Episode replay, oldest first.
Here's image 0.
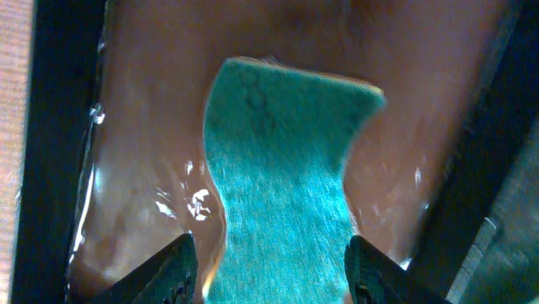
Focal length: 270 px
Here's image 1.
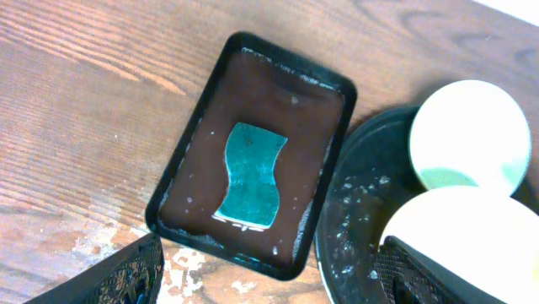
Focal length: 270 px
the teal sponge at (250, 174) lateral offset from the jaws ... Left 3cm
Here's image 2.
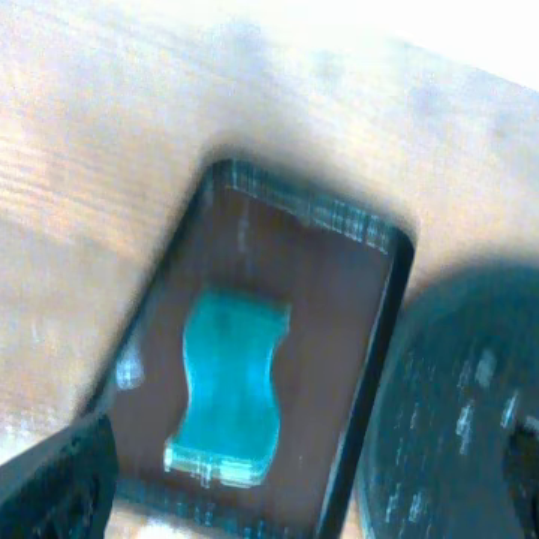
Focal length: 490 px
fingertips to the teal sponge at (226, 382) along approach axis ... 20cm
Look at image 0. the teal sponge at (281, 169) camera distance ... 14cm
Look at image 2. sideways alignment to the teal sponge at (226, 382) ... Left 6cm
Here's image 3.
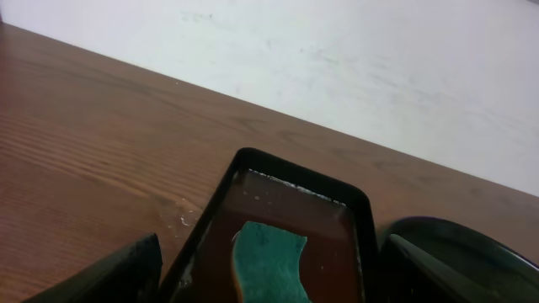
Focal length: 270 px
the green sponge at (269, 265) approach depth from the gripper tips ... 10cm
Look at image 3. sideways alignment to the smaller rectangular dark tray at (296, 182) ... Right 3cm
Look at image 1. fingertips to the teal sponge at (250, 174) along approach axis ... 23cm
